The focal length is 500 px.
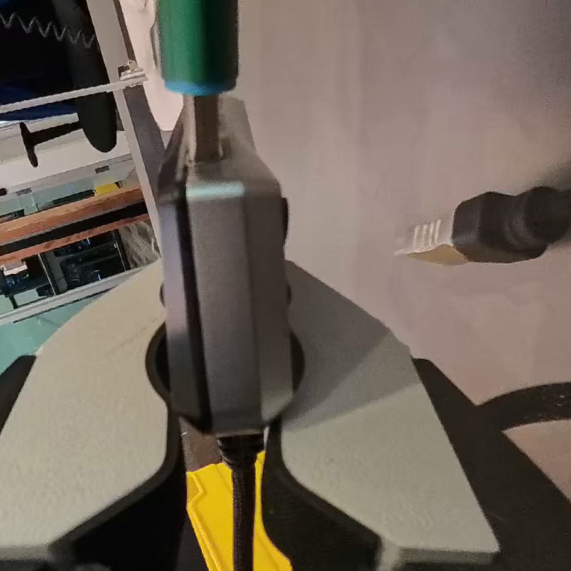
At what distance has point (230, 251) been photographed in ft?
0.218

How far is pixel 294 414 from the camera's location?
81 mm

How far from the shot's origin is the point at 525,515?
0.069 m

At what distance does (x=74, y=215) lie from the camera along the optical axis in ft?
8.477

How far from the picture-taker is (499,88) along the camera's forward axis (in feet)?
0.466

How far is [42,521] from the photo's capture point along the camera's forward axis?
0.198ft

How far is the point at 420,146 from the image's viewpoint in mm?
174

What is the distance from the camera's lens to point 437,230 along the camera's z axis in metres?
0.153
